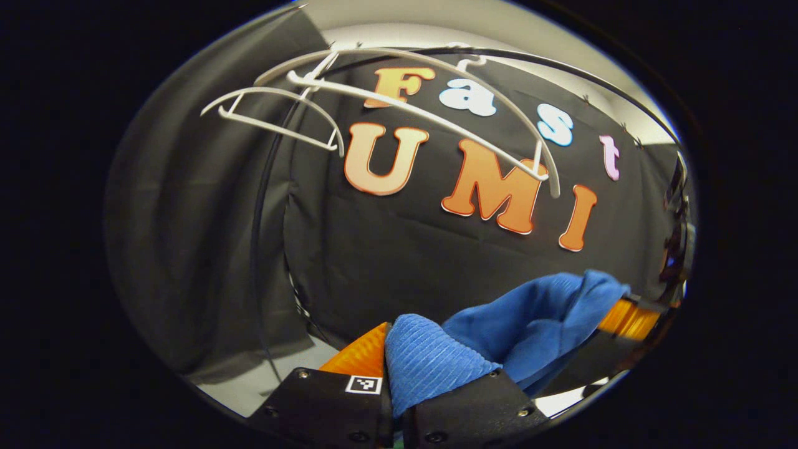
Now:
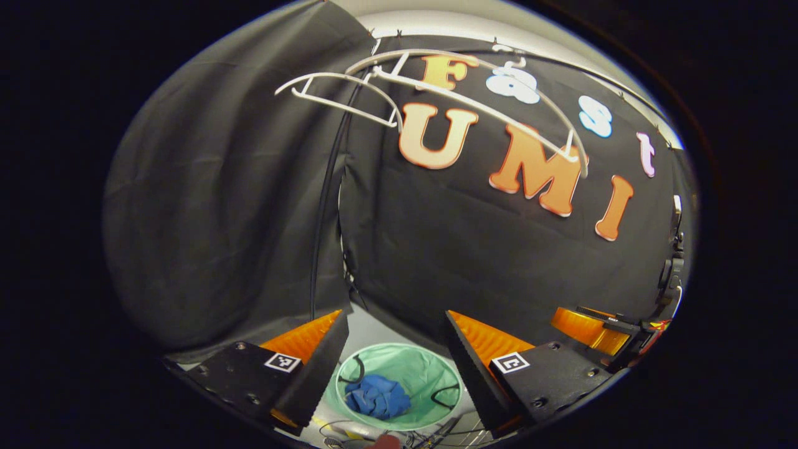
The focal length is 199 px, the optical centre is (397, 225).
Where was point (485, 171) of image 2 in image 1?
[437, 195]
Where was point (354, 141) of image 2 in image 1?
[298, 167]
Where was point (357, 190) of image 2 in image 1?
[303, 221]
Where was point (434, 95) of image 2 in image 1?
[382, 110]
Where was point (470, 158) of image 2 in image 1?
[420, 182]
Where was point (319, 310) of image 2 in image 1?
[274, 345]
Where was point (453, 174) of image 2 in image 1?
[402, 201]
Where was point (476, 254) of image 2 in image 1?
[433, 283]
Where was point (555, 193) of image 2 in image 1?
[514, 212]
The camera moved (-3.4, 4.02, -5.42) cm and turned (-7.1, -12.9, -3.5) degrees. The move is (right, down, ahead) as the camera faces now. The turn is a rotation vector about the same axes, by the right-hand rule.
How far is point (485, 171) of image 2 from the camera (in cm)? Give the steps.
Same point in image 1: (437, 195)
Lens distortion: too large to triangulate
Depth by eye ≈ 66.3 cm
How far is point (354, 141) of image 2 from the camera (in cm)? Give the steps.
Same point in image 1: (298, 167)
Lens distortion: too large to triangulate
Depth by eye ≈ 87.5 cm
